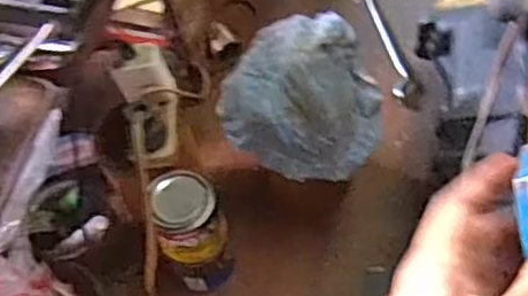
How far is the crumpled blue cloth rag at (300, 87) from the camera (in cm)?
74.9
